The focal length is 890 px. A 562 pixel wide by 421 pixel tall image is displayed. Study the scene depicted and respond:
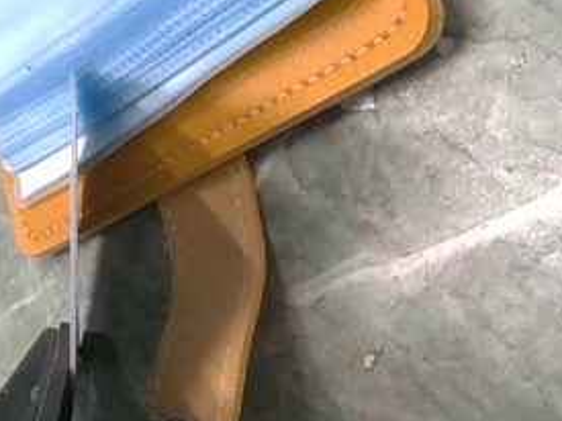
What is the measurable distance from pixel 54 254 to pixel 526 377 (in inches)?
4.03

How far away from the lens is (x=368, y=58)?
121 mm

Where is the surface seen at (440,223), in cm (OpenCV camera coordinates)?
(2.0, 0.2, 12.2)

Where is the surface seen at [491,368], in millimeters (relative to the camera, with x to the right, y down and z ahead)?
(26, 20, 118)

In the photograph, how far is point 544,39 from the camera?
0.366 feet

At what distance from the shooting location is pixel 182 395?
142mm

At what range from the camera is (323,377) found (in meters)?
0.136

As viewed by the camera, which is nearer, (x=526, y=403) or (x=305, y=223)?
(x=526, y=403)

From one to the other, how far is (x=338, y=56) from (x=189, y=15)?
2.4 centimetres

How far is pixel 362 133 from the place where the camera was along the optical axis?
129mm

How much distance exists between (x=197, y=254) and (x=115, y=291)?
0.088 feet

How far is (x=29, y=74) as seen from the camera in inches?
5.78

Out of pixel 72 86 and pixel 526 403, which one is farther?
pixel 72 86

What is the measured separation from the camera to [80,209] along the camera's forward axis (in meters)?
0.158

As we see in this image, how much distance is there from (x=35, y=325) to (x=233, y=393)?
0.224 ft

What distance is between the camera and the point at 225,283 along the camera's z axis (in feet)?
0.465

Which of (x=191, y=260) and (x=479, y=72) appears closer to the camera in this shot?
(x=479, y=72)

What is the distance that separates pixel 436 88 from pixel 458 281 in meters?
0.025

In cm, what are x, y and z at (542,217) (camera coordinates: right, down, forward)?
(3.0, 0.1, 11.3)

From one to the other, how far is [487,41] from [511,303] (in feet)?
0.106

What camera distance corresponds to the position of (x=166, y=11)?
0.433 feet
